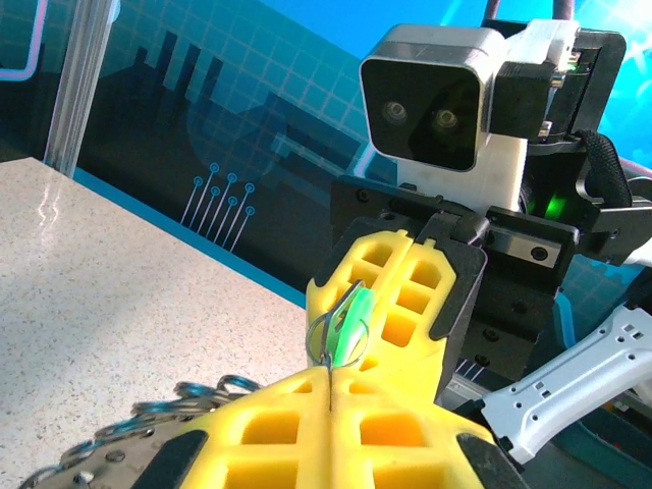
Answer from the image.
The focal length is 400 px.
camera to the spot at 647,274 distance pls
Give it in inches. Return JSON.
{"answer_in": 16.4}

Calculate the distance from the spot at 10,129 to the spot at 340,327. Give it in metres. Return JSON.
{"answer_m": 0.754}

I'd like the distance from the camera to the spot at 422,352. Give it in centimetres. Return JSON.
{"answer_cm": 11.8}

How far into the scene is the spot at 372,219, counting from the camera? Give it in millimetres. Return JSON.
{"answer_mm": 158}

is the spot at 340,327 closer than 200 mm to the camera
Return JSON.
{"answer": true}

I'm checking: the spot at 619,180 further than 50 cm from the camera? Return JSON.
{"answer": false}

